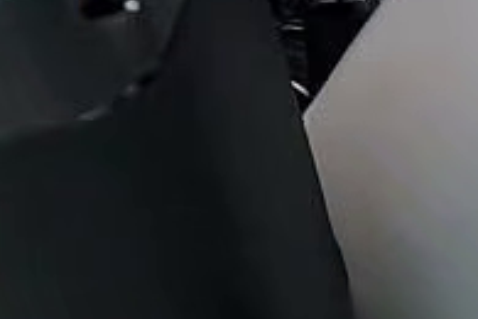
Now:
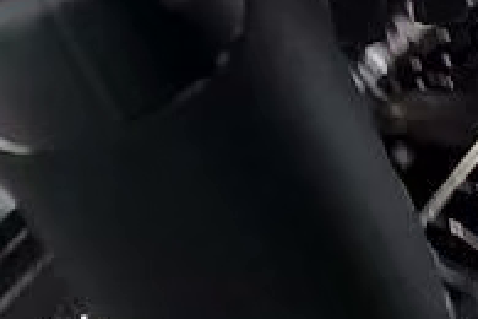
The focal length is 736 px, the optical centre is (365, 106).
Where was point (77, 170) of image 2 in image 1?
on the gripper
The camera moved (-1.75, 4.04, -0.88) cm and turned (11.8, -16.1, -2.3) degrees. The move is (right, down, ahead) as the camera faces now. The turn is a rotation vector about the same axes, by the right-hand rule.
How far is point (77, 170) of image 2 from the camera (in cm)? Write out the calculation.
Match in image 1: it moves with the camera, so can't triangulate
Estimated depth ≈ 6.4 cm
